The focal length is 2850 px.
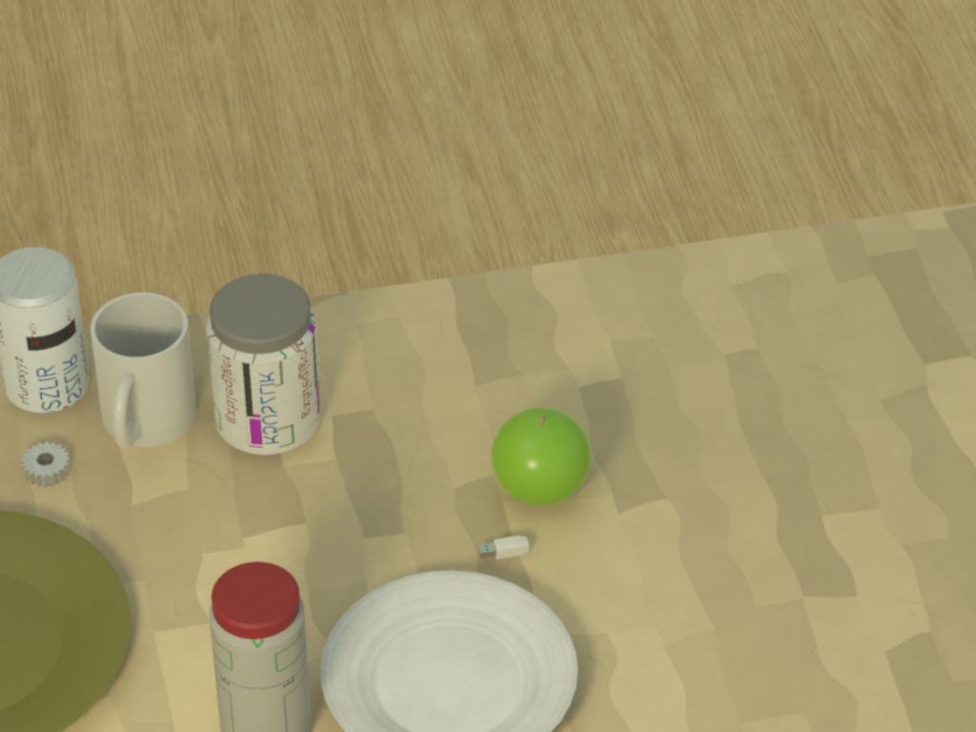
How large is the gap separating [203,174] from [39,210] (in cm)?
21.4

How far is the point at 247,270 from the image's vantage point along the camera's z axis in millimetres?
3537

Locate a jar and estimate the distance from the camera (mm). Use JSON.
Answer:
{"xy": [259, 650], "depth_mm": 1890}

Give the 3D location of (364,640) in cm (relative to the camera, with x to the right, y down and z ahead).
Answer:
(-8.8, 19.7, 204.0)

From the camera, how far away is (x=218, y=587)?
6.234 feet

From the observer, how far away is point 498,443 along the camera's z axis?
212.2 cm

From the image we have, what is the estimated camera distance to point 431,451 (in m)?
2.188

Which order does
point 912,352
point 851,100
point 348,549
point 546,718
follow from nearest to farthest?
point 546,718, point 348,549, point 912,352, point 851,100

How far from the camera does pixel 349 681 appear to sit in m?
2.013

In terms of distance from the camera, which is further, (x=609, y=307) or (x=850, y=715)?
(x=609, y=307)

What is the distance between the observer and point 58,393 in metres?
2.197

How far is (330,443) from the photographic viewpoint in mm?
2193

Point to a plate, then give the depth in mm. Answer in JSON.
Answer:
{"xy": [449, 659], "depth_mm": 2038}

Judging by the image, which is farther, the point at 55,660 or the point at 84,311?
the point at 84,311

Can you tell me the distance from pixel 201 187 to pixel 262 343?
1.576 meters

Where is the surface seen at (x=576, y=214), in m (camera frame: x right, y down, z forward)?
(0.112, -0.191, 3.612)

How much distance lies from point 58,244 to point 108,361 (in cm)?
146.4

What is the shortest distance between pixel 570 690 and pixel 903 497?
0.327 metres

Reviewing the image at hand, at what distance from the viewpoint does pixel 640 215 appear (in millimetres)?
3611
